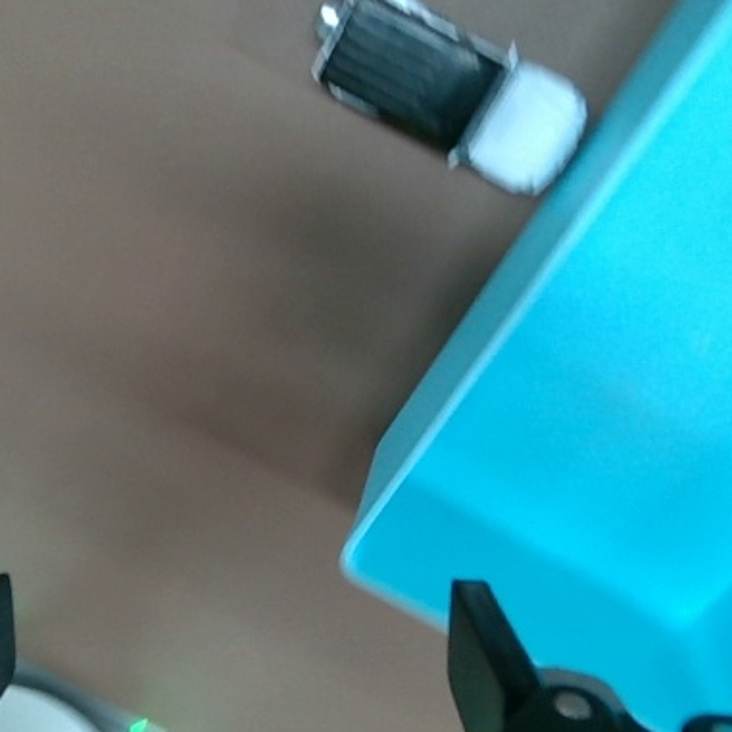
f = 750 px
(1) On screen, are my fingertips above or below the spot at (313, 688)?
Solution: Above.
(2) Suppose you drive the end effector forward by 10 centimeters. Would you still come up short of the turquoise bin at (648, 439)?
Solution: Yes.
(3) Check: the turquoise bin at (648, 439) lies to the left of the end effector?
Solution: No.
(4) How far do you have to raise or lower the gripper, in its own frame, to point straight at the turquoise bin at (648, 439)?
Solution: Down: 3.0 centimeters.
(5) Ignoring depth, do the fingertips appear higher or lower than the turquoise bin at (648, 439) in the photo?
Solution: Lower.
